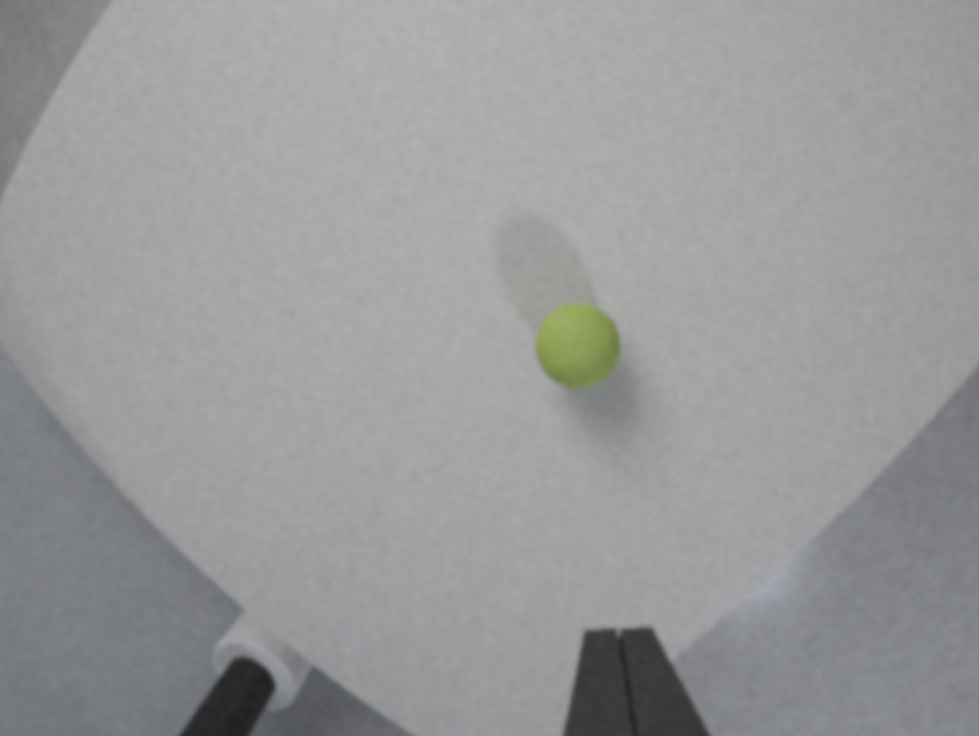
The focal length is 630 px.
| jaw alignment to the ball | 0.003 m to the left / 0.033 m up |
| the surface at (774, 378) lateral side vs the fingertips | right |
| range to the surface at (679, 523) from gripper tips | 0.361 m |
| TCP approach distance the surface at (774, 378) | 0.323 m |
